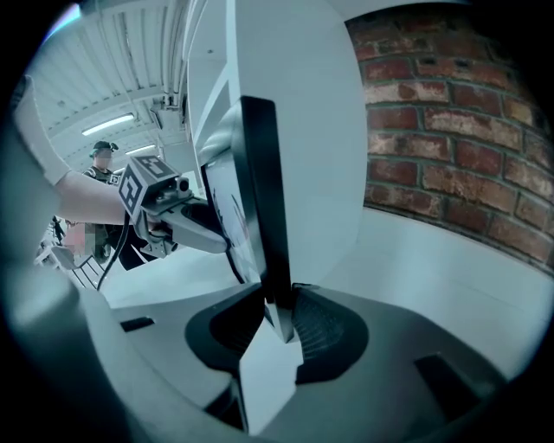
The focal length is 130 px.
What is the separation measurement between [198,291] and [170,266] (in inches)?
5.39

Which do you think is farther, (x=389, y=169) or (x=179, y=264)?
(x=179, y=264)

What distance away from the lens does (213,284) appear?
0.662ft

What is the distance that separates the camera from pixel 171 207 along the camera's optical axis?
149 millimetres

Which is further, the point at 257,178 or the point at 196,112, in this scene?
the point at 196,112

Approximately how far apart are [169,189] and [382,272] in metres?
0.340

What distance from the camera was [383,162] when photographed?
0.231 m

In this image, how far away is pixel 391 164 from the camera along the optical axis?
217 millimetres

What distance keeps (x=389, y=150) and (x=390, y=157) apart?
1.7cm

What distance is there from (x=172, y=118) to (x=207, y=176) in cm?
386.9

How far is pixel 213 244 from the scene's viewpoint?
15.0 centimetres

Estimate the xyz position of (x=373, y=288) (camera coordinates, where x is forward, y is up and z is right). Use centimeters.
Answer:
(14.4, -9.5, 13.3)

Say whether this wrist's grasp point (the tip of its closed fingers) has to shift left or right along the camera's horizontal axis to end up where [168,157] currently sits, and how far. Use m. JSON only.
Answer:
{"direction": "left", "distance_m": 1.966}

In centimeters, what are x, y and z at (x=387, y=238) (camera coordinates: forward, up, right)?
(20.1, -3.5, 20.6)

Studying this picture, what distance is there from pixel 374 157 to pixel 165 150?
293.2 cm

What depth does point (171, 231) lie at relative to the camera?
0.462 ft

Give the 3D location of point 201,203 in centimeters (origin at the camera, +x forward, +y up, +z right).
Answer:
(19.3, 2.6, -12.4)

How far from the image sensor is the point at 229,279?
0.684ft

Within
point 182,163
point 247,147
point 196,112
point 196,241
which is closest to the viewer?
point 247,147

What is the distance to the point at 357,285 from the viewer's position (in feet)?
0.507

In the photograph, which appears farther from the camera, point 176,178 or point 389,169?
point 389,169

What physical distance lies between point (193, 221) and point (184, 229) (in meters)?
0.017

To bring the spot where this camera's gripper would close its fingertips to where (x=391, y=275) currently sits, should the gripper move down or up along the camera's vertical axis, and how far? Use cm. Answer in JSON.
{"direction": "down", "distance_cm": 3.1}

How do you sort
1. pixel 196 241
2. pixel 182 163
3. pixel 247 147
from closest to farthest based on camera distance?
1. pixel 247 147
2. pixel 196 241
3. pixel 182 163

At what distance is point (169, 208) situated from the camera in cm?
14.4

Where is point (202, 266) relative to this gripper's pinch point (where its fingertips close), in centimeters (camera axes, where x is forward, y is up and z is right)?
(13.6, -4.6, -15.1)

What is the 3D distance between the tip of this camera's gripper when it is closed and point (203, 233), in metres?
0.098
